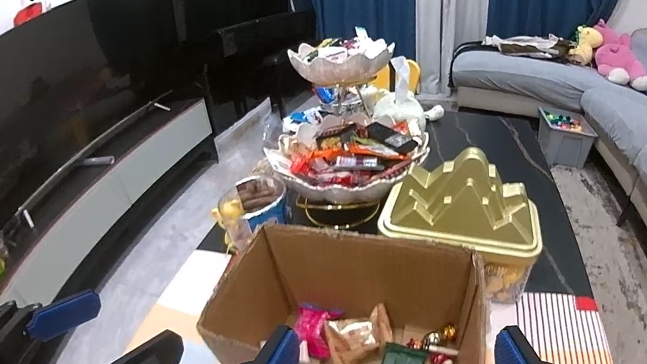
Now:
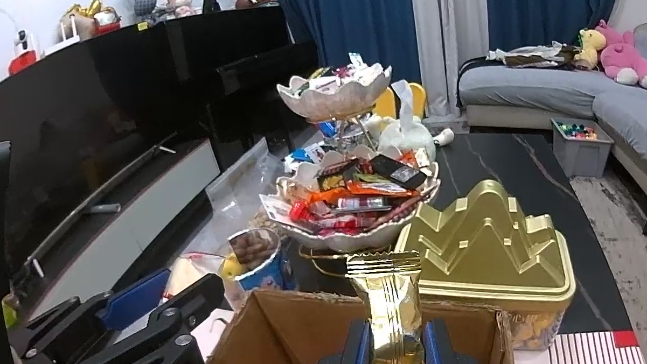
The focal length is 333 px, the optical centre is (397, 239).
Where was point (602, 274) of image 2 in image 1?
[571, 251]
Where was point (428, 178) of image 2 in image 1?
[418, 146]
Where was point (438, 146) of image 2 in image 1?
[428, 120]
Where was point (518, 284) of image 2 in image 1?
[492, 238]
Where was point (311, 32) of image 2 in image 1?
[312, 1]
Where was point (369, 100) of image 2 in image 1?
[371, 72]
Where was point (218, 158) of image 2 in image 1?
[211, 117]
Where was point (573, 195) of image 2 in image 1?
[551, 178]
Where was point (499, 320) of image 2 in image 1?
[474, 259]
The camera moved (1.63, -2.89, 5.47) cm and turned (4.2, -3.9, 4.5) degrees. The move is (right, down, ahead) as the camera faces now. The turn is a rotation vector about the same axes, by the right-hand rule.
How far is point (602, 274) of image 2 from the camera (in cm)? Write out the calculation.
Match in image 1: (571, 251)
Lens distortion: too large to triangulate
Estimated depth ≈ 45.6 cm
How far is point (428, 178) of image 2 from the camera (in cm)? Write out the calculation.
Match in image 1: (418, 146)
Lens distortion: small
With the camera's turn undone = (418, 146) rotated by (-4.2, 3.9, -4.5) degrees = (434, 169)
Shift in y = 169 − 178 = -9 px, too small to triangulate
Estimated depth ≈ 50.9 cm
